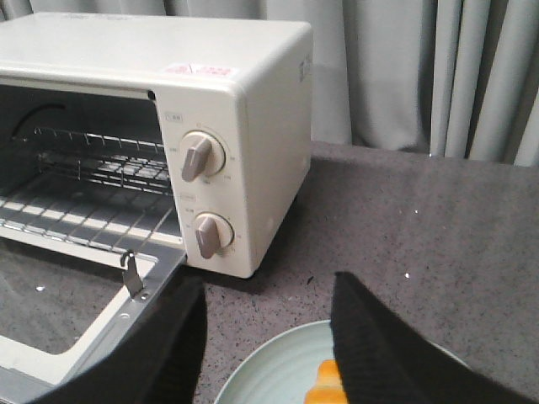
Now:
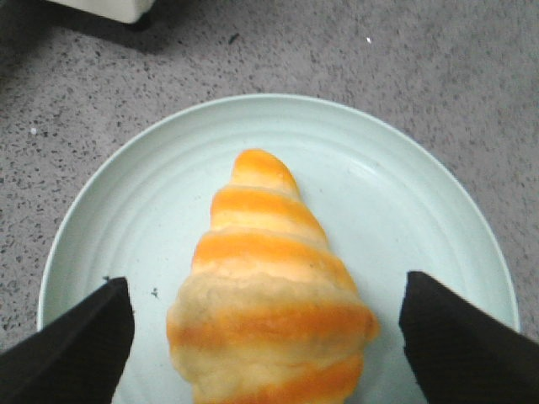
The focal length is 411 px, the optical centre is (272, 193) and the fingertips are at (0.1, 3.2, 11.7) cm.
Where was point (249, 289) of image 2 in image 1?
out of view
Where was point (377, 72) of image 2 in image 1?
[416, 298]
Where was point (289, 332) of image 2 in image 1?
out of view
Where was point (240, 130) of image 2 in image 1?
[319, 346]
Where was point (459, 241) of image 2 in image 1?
out of view
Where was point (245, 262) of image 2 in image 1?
out of view
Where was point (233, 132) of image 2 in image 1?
[315, 347]
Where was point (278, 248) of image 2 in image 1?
out of view
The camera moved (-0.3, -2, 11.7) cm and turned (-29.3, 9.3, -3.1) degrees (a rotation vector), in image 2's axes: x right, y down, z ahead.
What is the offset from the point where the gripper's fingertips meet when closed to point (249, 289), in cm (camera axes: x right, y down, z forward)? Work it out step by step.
In image 1: out of view, so can't triangulate
Depth ≈ 15.5 cm
Right of the camera = (x - centre x) · depth / focal length = (249 - 272) · 15.5 / 411 = -0.9 cm
Down from the camera = (y - centre y) · depth / focal length = (289 - 193) · 15.5 / 411 = 3.6 cm
From the fingertips = (right, down, depth) - fingertips = (-0.9, 3.6, 15.5) - (0.1, 3.2, 11.7) = (-1.0, 0.4, 3.8) cm
If I closed now, would that point be between the fingertips? no
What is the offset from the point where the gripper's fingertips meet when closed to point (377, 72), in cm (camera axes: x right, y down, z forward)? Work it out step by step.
In image 1: (416, 298)
Lens distortion: small
Without the rotation = (416, 298) rotated by (29.3, -9.3, 3.1) degrees = (343, 88)
Shift in x = 343 - 377 = -34 px
Pixels from centre = 343 - 272 = 71 px
Depth = (focal length · move right - pixels from centre · move ahead) / shift = (411 · (-0.3) - 71 · 11.7) / (-34) = (-123.3 - 830.7) / (-34) = -954 / (-34) = 28.1 cm
Right of the camera = (x - centre x) · depth / focal length = (377 - 272) · 28.1 / 411 = 7.2 cm
Down from the camera = (y - centre y) · depth / focal length = (72 - 193) · 28.1 / 411 = -8.3 cm
From the fingertips = (right, down, depth) - fingertips = (7.2, -8.3, 28.1) - (0.1, 3.2, 11.7) = (7.1, -11.5, 16.4) cm
If I closed now, would that point be between the fingertips? no
